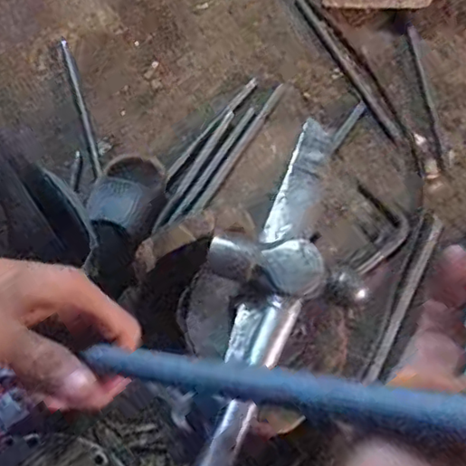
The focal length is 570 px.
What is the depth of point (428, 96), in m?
0.992
